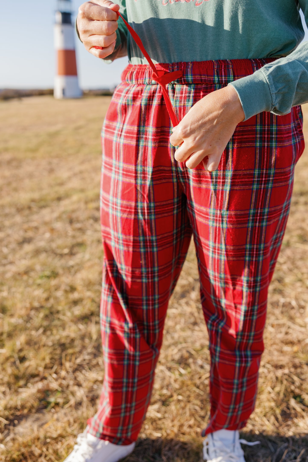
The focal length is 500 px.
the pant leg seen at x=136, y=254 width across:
19.4 centimetres.
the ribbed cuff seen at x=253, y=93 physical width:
7.6 centimetres.
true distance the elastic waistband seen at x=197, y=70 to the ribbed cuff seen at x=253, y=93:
15.8 centimetres.
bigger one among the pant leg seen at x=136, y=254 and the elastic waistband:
The pant leg.
